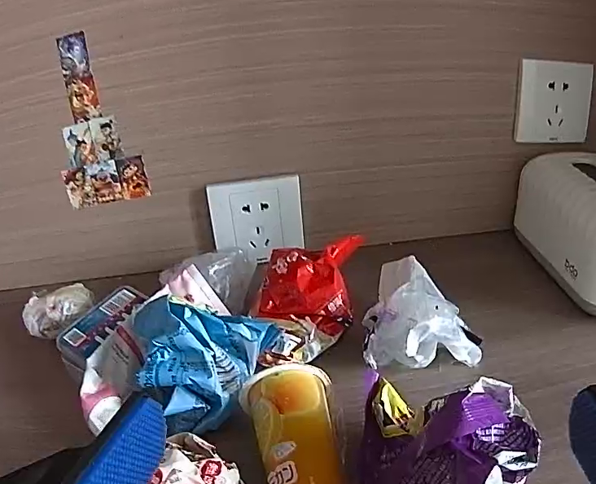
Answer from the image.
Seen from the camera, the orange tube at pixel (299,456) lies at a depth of 23.8 centimeters.
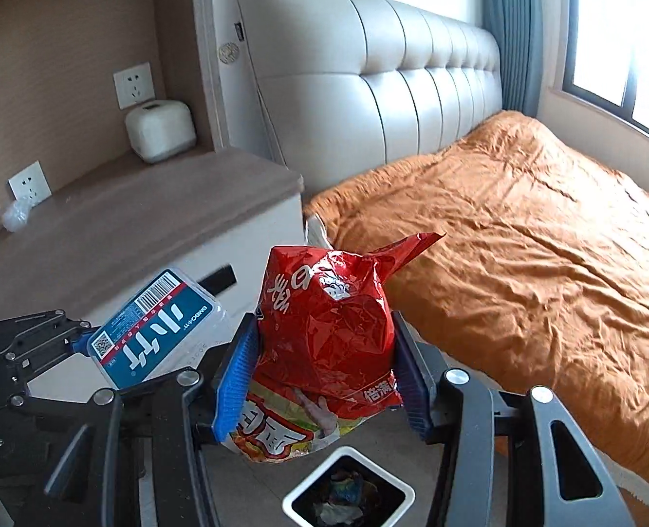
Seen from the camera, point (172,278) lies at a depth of 16.8 centimeters.
